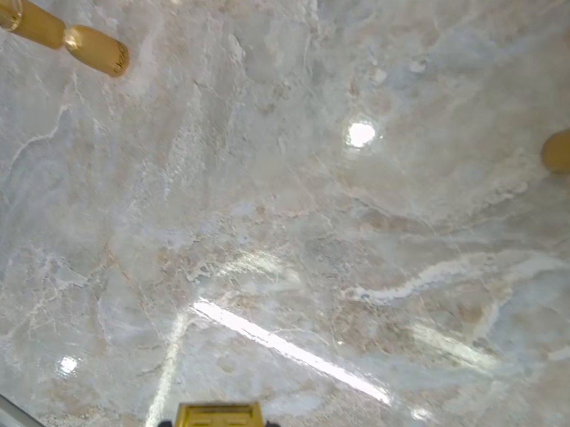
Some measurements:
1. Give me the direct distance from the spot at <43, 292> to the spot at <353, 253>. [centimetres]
22.1
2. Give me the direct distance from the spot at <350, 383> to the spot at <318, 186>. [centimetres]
10.3
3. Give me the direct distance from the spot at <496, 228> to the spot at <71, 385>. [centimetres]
28.6
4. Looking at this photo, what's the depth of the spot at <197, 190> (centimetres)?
20.8
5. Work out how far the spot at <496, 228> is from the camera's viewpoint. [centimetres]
18.3
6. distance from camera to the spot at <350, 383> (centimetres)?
20.0
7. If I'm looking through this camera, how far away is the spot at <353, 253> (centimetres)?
19.5
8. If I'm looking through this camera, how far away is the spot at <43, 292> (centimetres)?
23.5
